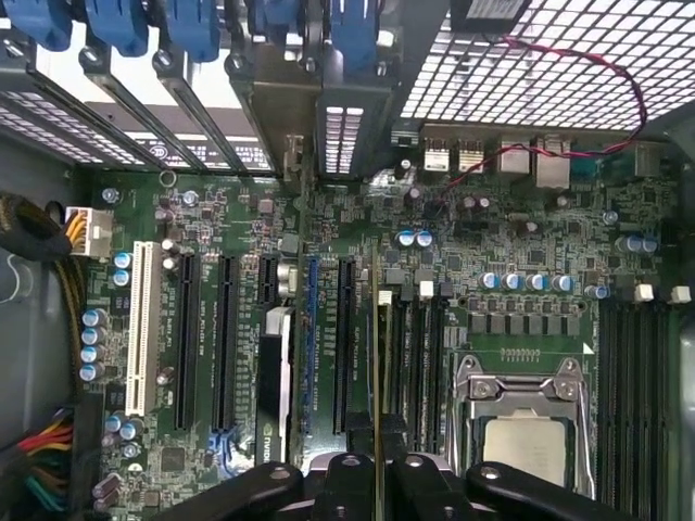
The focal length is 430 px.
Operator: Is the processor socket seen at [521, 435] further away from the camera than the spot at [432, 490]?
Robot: Yes.
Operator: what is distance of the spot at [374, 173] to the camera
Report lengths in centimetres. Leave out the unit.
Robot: 23.1
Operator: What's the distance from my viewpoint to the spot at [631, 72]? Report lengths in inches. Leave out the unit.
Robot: 5.8
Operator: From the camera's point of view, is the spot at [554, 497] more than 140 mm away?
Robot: No.
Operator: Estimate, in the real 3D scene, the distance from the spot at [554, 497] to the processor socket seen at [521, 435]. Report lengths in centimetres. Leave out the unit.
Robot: 14.0
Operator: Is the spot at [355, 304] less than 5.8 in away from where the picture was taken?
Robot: No.
